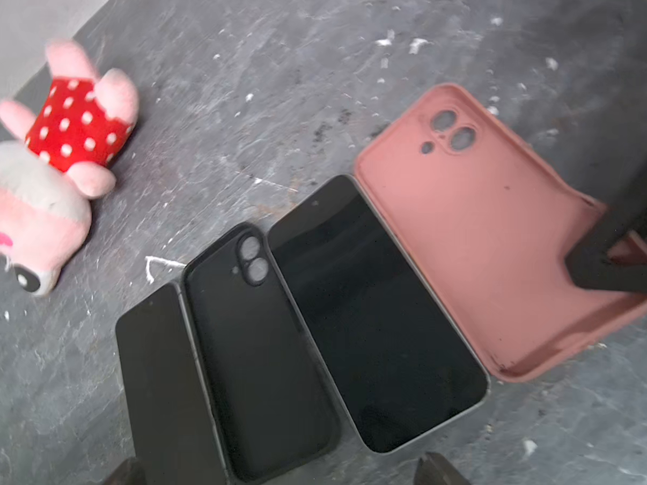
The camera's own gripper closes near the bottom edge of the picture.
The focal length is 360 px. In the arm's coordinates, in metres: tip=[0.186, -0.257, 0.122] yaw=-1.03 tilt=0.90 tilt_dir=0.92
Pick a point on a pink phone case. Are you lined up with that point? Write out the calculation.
Pink phone case: pixel (486, 218)
Going straight down, the gripper lands at: (370, 450)
Gap right in the image ≈ 0.073 m
Gap up in the image ≈ 0.110 m
Image right, in the arm's axes = (cos(yaw), sin(yaw)) = (cos(-1.03), sin(-1.03)) = (0.515, -0.857)
Image up, in the arm's axes = (-sin(yaw), cos(yaw)) = (0.857, 0.515)
Move = gap right * image right + gap up * image up = 0.073 * (0.515, -0.857) + 0.110 * (0.857, 0.515) = (0.132, -0.006) m
Target = tip + move = (0.186, -0.257) + (0.132, -0.006) = (0.318, -0.263) m
Distance to move = sqrt(0.132^2 + (-0.006)^2) = 0.132 m
Lined up (within 0.02 m)? 0.132 >= 0.02, so no
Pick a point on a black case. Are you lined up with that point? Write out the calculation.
Black case: pixel (275, 408)
Going straight down, the gripper lands at: (370, 450)
Gap right in the image ≈ -0.055 m
Gap up in the image ≈ 0.020 m
Image right, in the arm's axes = (cos(yaw), sin(yaw)) = (cos(-1.03), sin(-1.03)) = (0.515, -0.857)
Image up, in the arm's axes = (-sin(yaw), cos(yaw)) = (0.857, 0.515)
Move = gap right * image right + gap up * image up = -0.055 * (0.515, -0.857) + 0.020 * (0.857, 0.515) = (-0.011, 0.057) m
Target = tip + move = (0.186, -0.257) + (-0.011, 0.057) = (0.175, -0.200) m
Distance to move = sqrt((-0.011)^2 + 0.057^2) = 0.058 m
Lined up (within 0.02 m)? 0.058 >= 0.02, so no
